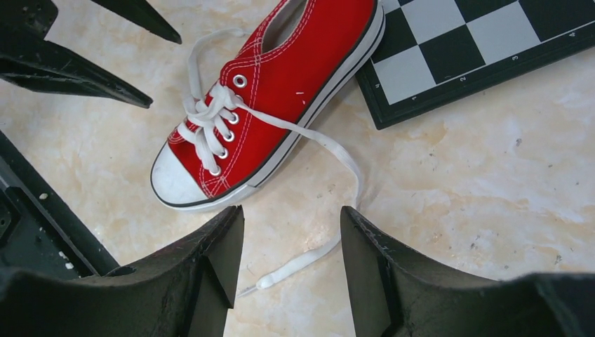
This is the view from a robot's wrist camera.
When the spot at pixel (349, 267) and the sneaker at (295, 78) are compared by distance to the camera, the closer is the spot at pixel (349, 267).
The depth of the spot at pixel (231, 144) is 242mm.
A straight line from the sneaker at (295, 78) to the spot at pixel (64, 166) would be 315mm long.
